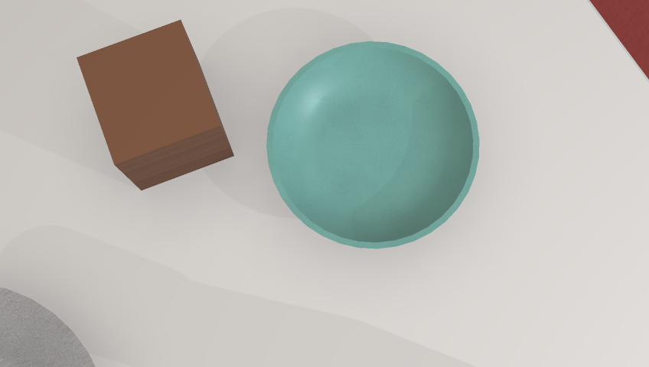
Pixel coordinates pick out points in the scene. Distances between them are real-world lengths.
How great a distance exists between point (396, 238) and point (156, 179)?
0.119m

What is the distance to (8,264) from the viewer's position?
488mm

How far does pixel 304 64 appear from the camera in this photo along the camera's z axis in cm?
50.6

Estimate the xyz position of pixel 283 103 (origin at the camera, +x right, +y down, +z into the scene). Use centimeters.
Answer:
(-2.0, -3.9, 48.3)

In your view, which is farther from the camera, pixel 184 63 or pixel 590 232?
pixel 590 232

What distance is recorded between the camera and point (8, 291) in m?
0.466

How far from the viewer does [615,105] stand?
50.1 centimetres

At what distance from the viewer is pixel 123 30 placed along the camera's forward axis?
1.673 ft

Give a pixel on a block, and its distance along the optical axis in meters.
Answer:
(154, 106), 0.438 meters

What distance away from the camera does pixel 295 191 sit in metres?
0.480

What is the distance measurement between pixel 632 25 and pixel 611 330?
2.726ft

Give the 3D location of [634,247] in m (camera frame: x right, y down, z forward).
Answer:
(0.151, 0.031, 0.487)

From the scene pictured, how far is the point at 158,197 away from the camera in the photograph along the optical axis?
1.620 feet

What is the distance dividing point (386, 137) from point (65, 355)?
0.185 meters

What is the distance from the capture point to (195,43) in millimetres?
508

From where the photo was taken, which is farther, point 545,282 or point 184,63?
point 545,282

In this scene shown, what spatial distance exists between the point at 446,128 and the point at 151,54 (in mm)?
147
